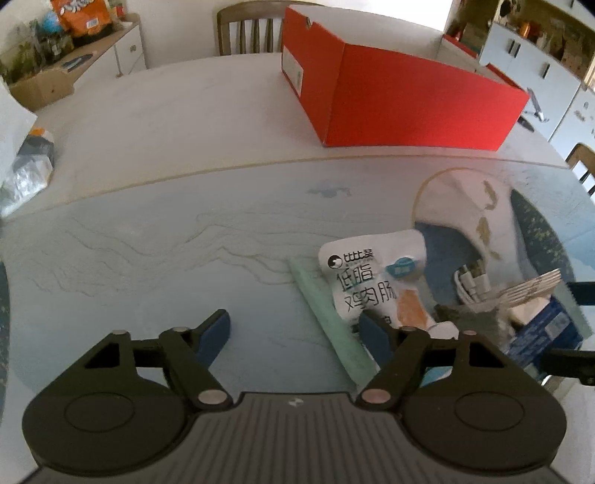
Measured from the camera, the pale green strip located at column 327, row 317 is 16.5 cm away.
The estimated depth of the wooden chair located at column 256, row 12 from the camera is 71.4 cm.
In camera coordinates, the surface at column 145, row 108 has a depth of 28.9 cm.
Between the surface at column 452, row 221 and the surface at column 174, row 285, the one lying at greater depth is the surface at column 452, row 221.
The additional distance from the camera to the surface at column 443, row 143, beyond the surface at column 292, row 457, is 24.1 cm.
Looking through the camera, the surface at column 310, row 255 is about 19.4 cm away.
